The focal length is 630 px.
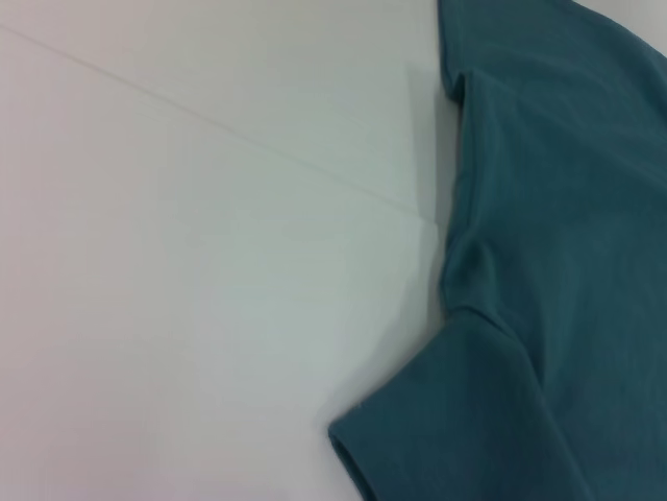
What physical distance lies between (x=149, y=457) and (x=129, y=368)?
2.9 cm

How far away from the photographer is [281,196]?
273 millimetres

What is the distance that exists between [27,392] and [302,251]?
0.379 feet

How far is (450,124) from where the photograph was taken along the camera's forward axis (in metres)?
0.367

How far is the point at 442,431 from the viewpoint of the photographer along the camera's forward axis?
23.3cm

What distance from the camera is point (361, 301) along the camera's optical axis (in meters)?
0.259

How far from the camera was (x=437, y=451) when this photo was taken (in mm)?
228

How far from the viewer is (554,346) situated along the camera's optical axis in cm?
28.3

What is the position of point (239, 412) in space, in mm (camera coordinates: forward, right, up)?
(207, -28, -52)

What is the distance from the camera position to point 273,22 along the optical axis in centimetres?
34.7

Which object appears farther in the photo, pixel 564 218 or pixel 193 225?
pixel 564 218

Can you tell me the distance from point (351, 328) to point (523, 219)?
0.131 m

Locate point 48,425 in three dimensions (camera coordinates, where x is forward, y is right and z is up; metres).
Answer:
(0.181, -0.078, -0.048)

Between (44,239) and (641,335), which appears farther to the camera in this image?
(641,335)

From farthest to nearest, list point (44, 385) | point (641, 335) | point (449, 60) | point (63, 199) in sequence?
point (449, 60), point (641, 335), point (63, 199), point (44, 385)

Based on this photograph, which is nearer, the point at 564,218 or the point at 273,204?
the point at 273,204

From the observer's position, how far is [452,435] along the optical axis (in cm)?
23.3

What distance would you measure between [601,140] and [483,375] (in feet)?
0.814

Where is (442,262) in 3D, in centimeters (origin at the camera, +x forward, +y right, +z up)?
(29.4, 5.4, -0.4)

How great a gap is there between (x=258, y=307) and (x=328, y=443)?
55 millimetres

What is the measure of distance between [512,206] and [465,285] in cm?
7.3

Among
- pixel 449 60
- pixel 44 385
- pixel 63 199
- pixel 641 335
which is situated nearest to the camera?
pixel 44 385

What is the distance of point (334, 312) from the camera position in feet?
0.816
